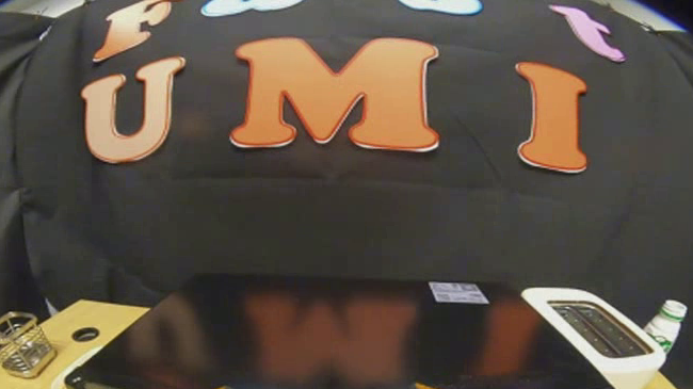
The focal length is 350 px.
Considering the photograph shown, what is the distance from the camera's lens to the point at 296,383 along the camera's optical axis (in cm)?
16.7

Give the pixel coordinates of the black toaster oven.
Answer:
(336, 340)

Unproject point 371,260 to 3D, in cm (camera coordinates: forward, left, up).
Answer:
(71.0, -5.3, -15.5)

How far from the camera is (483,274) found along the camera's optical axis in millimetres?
699

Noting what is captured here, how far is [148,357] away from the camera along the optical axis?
17.9cm

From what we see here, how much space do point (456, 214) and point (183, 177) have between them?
1.945 ft

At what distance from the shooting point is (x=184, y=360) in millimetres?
181

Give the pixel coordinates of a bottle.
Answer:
(666, 323)

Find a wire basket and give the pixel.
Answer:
[17,344]

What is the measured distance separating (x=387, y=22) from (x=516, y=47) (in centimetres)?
29.3

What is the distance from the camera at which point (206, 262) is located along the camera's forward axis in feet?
2.425

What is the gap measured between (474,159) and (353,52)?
35.1cm

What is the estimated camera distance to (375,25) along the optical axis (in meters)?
0.686

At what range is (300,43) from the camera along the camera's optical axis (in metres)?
0.692

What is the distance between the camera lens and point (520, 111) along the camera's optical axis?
68.1 cm

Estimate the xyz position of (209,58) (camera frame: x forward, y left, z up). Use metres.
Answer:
(0.712, 0.297, 0.381)

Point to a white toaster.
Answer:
(597,333)

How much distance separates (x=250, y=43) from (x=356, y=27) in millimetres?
228
